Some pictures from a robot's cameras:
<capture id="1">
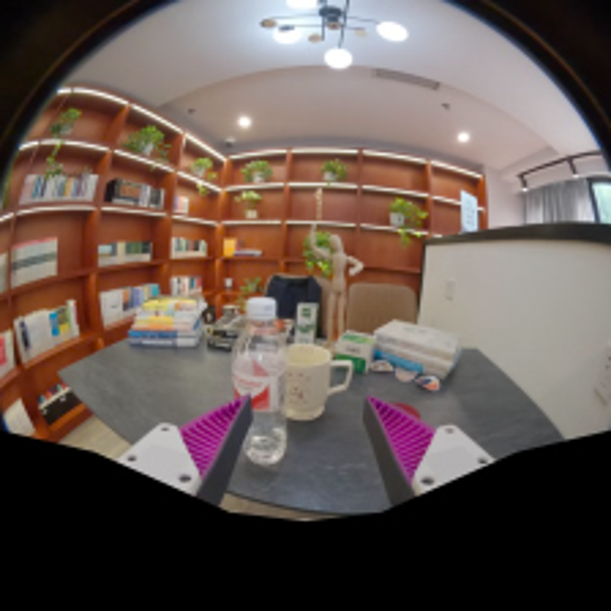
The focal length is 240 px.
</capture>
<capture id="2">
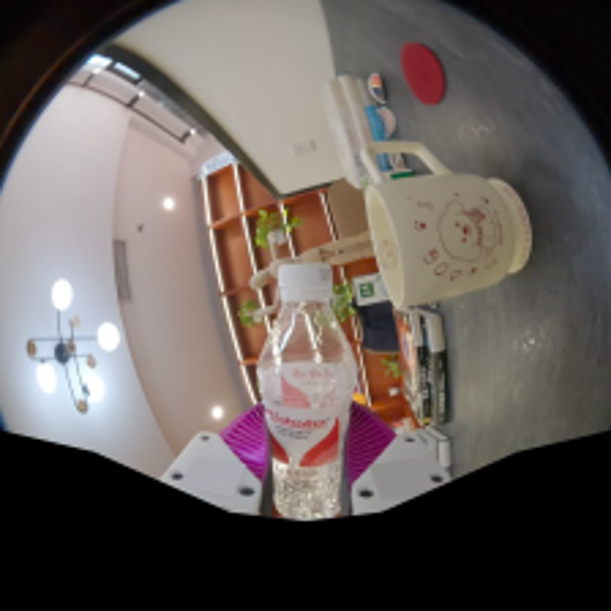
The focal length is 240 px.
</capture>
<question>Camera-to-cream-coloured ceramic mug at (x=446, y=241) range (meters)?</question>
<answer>0.11 metres</answer>
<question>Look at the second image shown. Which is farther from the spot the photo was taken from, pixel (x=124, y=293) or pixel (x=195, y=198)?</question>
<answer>Pixel (x=195, y=198)</answer>
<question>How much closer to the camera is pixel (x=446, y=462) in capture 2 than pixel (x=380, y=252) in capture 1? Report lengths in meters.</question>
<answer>2.19 metres</answer>
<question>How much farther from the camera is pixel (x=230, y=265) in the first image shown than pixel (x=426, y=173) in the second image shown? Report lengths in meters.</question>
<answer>2.71 metres</answer>
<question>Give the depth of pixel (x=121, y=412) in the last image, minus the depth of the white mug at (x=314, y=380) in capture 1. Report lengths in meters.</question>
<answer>0.70 metres</answer>
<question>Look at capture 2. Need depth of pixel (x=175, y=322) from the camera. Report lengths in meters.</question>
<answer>1.96 metres</answer>
